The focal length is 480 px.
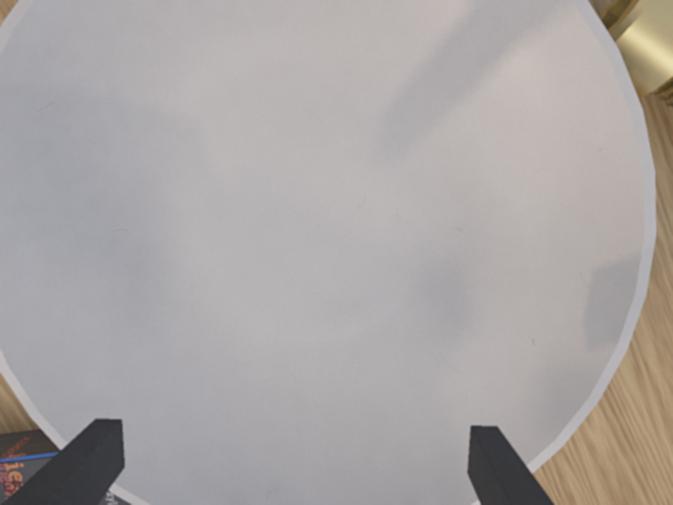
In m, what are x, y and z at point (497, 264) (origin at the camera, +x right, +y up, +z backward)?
(0.053, -0.004, -0.159)

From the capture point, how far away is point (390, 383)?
0.555 ft

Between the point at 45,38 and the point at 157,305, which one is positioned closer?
the point at 45,38

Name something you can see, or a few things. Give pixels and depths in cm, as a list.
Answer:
- bowl (317, 237): 16.5 cm

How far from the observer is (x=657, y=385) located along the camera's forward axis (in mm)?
176

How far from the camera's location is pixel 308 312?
0.558ft

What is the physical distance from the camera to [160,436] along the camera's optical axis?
0.158m

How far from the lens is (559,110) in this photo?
0.136m

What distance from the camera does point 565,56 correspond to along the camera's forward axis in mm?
128

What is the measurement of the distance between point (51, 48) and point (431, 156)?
11.5cm

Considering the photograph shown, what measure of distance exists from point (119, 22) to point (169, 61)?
0.017m

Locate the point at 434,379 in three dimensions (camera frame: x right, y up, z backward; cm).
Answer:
(3.4, -4.3, -16.5)

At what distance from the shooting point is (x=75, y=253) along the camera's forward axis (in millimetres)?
154

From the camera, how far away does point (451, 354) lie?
0.540 feet

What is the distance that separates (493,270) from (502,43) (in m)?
0.069

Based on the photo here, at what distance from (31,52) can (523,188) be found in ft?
0.476

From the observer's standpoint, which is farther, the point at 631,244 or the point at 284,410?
the point at 284,410
